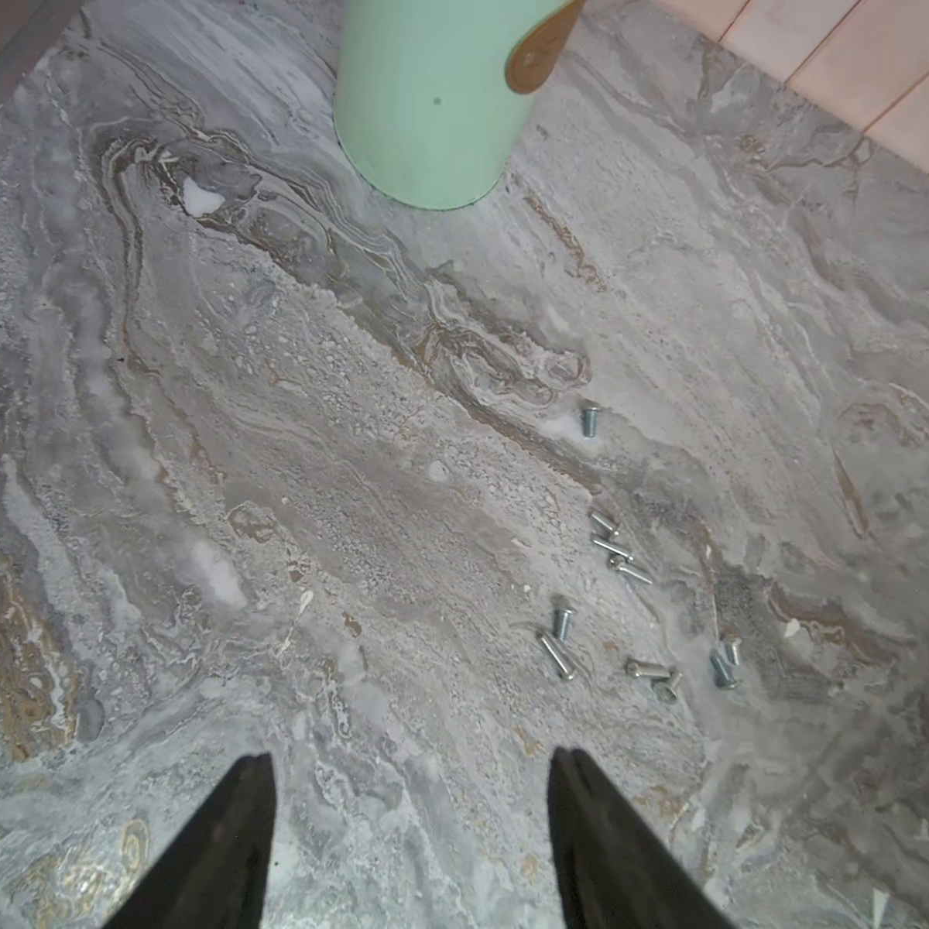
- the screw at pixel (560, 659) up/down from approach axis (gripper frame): Down by 99 mm.
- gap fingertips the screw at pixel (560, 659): 173 mm.
